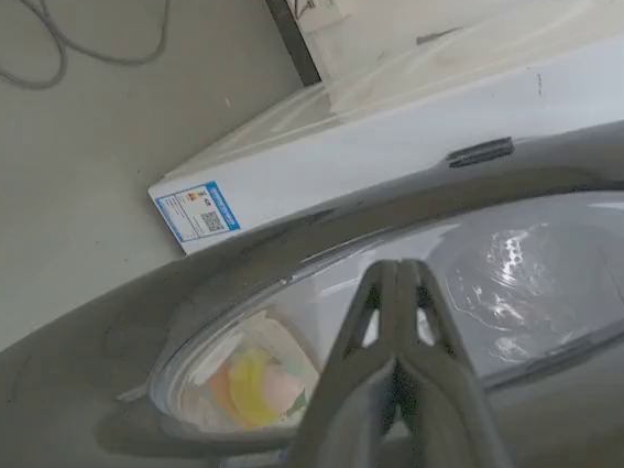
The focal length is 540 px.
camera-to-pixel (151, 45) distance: 83.4 cm
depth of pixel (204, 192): 73.3 cm
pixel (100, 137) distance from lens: 74.4 cm
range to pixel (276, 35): 108.1 cm
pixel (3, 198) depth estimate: 63.9 cm
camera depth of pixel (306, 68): 112.6 cm
